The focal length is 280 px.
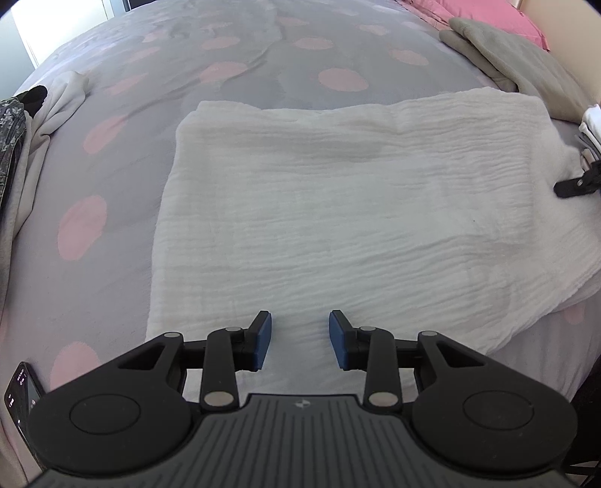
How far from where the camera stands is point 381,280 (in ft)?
0.589

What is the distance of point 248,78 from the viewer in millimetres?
334

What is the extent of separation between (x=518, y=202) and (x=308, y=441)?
0.875 ft

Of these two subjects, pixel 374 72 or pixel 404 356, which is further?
pixel 374 72

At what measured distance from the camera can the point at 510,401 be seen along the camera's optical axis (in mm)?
49

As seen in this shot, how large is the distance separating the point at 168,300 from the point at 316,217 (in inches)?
4.67

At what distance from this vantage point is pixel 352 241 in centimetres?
19.4

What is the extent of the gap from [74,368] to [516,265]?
375 millimetres

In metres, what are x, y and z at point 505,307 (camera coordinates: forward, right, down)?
(0.162, 0.149, 0.040)

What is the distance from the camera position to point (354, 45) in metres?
0.400

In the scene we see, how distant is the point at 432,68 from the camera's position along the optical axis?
379 millimetres

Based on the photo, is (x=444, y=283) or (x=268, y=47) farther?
(x=268, y=47)

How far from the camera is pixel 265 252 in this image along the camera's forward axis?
190 millimetres

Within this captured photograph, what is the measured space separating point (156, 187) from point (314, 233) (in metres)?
0.164

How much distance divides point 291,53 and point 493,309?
45.0cm

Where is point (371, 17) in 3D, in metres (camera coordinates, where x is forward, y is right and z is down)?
(0.509, 0.178, -0.592)

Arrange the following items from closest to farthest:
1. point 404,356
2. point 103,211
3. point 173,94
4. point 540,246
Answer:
point 404,356, point 540,246, point 103,211, point 173,94

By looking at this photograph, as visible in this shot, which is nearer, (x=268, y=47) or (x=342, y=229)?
(x=342, y=229)

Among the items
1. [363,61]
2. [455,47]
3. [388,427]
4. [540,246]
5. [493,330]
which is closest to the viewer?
[388,427]

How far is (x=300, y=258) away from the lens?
0.619ft

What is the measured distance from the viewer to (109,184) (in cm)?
24.7

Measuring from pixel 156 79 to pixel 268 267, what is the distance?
396mm

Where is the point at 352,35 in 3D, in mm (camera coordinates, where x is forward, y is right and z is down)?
(428, 102, -428)
